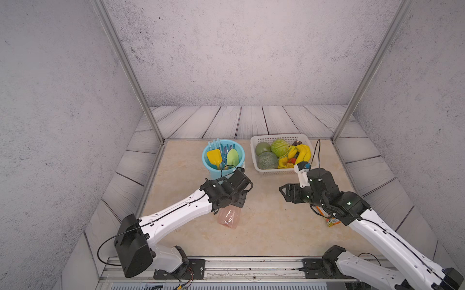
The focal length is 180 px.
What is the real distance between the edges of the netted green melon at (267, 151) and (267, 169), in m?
0.097
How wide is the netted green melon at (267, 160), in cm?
11.0
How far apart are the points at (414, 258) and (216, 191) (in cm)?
49.1
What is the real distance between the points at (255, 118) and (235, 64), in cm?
34.5
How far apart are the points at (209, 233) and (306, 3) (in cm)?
105.7
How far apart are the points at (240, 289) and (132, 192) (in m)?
0.676
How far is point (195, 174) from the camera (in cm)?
106.5
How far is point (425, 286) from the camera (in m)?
0.381
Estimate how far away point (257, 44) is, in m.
0.838
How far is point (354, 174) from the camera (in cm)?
107.2
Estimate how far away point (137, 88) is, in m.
0.961
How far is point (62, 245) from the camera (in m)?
0.568
